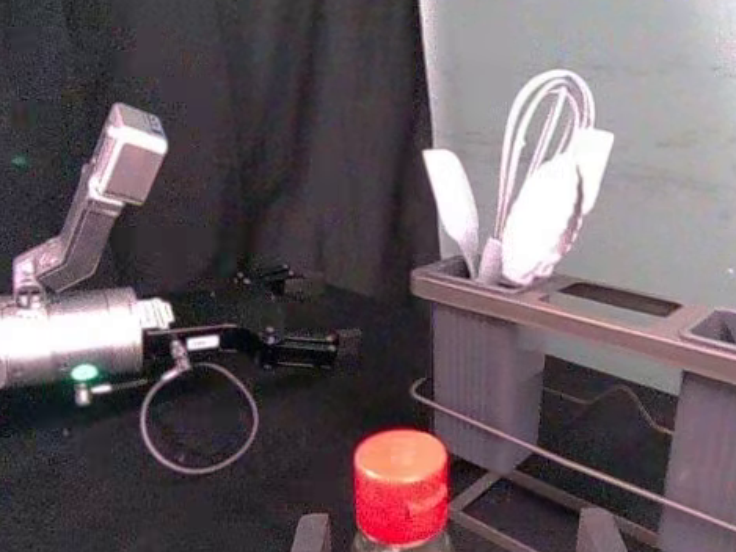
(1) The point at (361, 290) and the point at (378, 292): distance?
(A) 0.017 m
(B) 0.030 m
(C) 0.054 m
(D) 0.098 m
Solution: (B)
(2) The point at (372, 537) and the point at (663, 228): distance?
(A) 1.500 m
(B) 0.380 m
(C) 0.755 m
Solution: (C)
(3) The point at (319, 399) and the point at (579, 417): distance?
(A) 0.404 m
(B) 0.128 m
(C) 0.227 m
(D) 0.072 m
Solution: (C)
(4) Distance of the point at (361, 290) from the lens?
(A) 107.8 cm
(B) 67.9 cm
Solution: (A)
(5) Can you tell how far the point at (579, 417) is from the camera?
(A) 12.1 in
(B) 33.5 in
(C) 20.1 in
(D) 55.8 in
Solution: (C)
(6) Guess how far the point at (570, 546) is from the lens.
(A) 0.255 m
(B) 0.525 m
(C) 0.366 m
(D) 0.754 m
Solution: (C)
